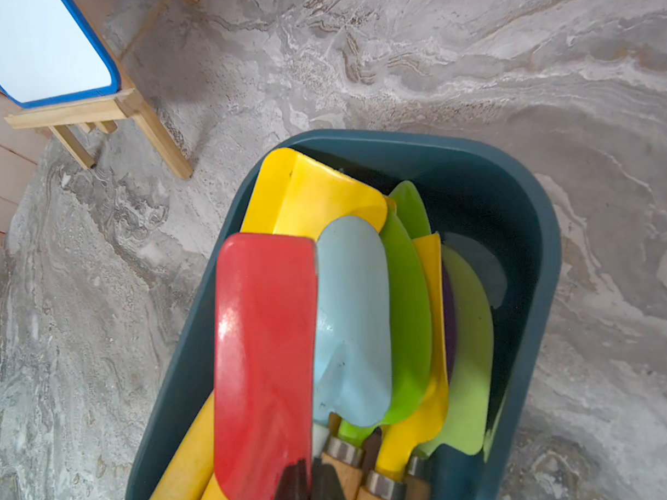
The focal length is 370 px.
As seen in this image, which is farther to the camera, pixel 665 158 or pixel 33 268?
pixel 33 268

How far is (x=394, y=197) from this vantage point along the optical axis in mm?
201

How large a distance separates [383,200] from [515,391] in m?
0.094

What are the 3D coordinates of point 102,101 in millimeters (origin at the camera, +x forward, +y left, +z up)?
(272, 174, 103)

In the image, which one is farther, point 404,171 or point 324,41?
point 324,41

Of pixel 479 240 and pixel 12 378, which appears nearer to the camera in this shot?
pixel 479 240

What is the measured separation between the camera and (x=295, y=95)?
0.314 meters

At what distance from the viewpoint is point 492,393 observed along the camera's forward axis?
16.7 centimetres

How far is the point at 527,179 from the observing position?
147mm

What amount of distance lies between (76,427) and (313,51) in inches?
14.90

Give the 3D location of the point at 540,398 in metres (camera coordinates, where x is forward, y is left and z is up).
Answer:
(0.179, -0.099, -0.067)

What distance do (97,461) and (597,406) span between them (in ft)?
1.180

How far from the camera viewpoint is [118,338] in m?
0.326

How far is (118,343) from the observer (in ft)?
1.065

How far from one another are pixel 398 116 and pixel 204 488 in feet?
0.806

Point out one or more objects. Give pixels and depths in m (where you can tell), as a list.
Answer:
- storage box (542,269): 0.135 m
- red shovel (262,337)

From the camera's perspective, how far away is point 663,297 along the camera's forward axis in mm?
172

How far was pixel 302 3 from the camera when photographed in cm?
34.4
